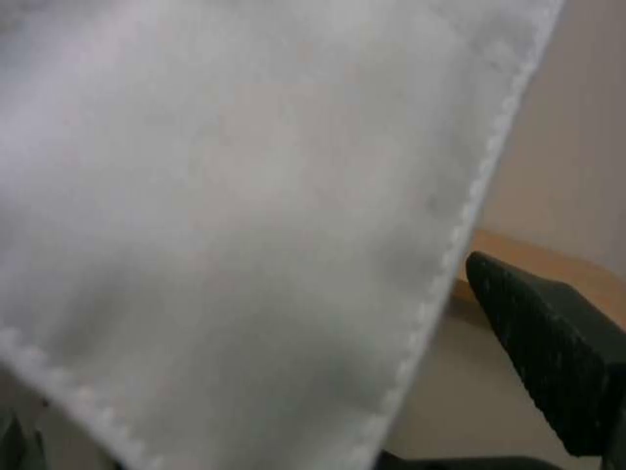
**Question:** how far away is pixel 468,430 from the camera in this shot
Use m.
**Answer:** 0.324 metres

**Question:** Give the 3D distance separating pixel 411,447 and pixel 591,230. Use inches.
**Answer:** 11.5 inches

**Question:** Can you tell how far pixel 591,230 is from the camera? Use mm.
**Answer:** 376 millimetres

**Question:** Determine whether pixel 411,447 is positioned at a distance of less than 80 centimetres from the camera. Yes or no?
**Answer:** yes

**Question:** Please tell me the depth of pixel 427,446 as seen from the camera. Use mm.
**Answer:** 337 millimetres

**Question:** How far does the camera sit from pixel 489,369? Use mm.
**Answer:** 310 millimetres

